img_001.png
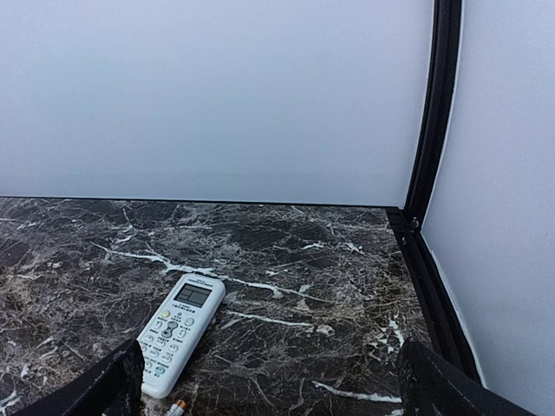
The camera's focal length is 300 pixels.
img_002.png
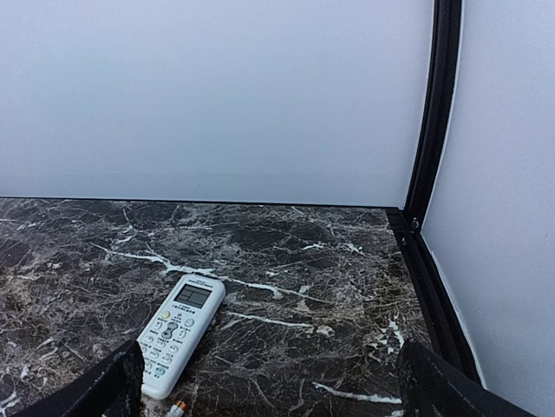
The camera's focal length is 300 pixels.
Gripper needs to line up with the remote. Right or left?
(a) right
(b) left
(b)
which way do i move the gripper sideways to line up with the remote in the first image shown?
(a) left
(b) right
(a)
